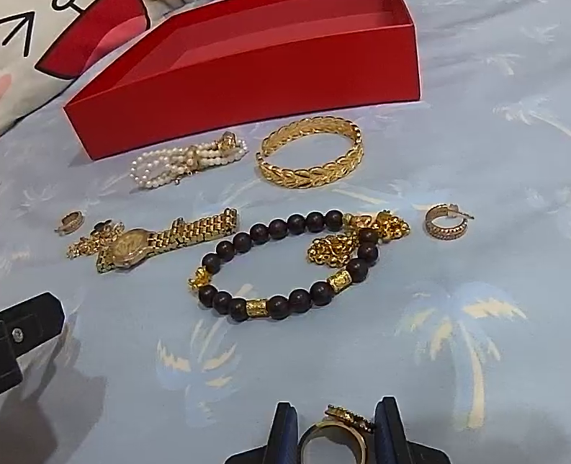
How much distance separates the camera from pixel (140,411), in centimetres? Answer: 14.3 cm.
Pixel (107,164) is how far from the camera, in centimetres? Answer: 30.5 cm.
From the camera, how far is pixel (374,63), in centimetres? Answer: 24.8 cm.
